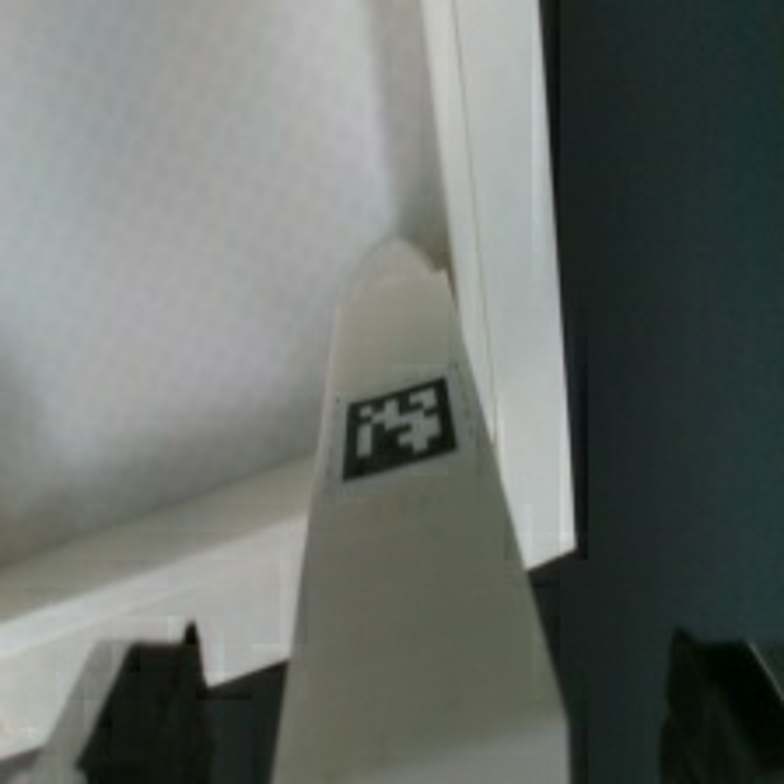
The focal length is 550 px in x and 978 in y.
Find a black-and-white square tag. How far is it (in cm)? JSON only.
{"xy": [400, 428], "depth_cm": 10.5}
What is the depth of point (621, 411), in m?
0.195
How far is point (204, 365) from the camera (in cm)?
18.7
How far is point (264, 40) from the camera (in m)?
0.167
